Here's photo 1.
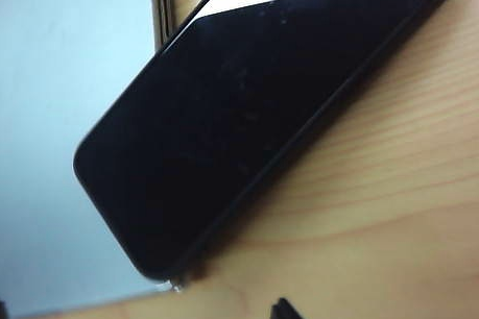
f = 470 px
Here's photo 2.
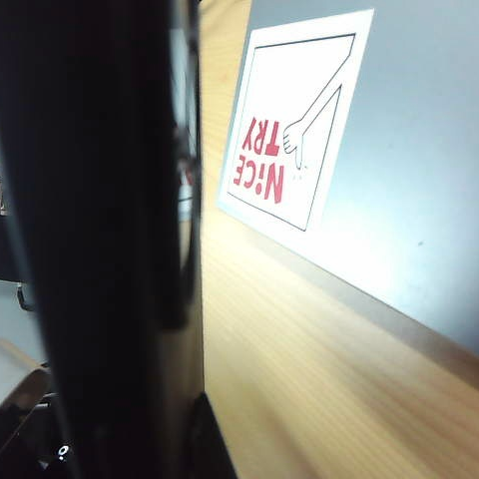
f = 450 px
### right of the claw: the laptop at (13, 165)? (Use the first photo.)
nope

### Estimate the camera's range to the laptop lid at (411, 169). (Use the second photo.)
143 mm

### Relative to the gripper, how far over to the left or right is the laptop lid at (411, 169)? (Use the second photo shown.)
right: 69 mm

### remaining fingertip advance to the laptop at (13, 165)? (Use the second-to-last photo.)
164 mm

